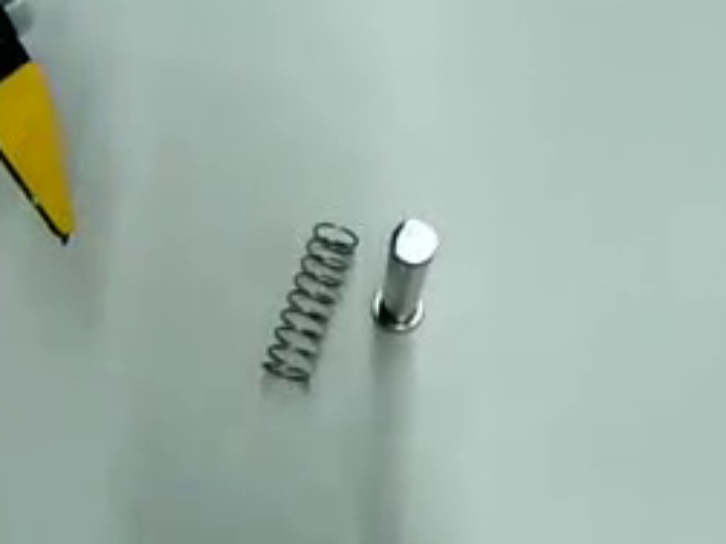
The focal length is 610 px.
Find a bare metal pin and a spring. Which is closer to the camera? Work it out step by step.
Bare metal pin: pixel (415, 238), depth ≈ 14.6 cm
Spring: pixel (299, 337), depth ≈ 19.4 cm
Compare the depths: 14.6 < 19.4
Closer to the camera: bare metal pin
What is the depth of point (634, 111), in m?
0.232
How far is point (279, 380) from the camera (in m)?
0.192
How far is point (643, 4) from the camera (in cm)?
25.3
